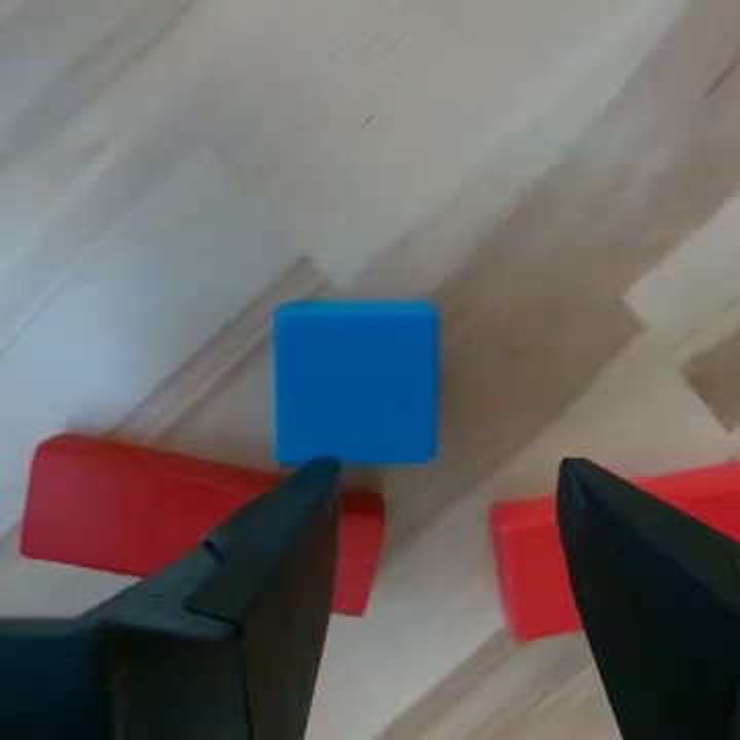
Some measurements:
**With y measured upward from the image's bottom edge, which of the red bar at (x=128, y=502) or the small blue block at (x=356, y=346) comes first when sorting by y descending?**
the small blue block

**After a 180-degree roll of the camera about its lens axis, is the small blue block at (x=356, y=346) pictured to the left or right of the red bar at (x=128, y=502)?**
left

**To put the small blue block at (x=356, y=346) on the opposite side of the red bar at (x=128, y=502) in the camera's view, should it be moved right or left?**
left

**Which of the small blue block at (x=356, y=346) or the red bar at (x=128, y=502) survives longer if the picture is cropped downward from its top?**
the red bar

